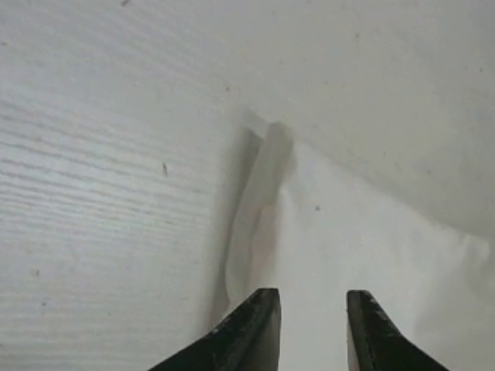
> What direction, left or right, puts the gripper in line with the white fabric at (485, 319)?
right
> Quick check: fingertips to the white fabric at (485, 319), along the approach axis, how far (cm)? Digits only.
12.2
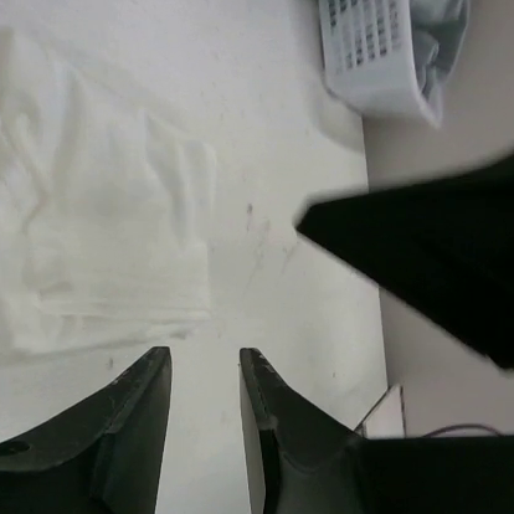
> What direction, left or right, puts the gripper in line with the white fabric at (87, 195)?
left
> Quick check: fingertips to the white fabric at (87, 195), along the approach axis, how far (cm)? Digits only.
12.4
